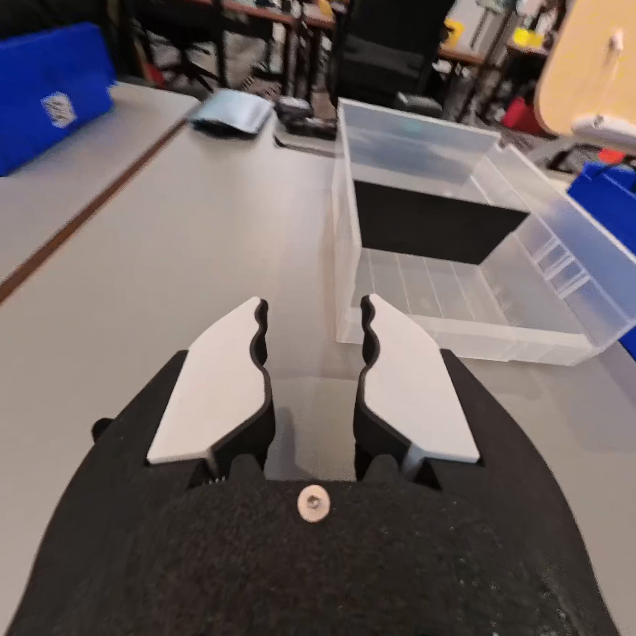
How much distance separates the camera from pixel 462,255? 31.9cm.
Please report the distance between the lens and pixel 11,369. 17.8cm.
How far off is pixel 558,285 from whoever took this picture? 24.0cm.
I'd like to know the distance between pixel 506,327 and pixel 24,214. 46.2cm.
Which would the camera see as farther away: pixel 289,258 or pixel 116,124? Pixel 116,124.
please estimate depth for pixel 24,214 27.4cm.
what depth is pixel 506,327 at 19.9cm.
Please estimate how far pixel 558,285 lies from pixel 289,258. 25.4cm.
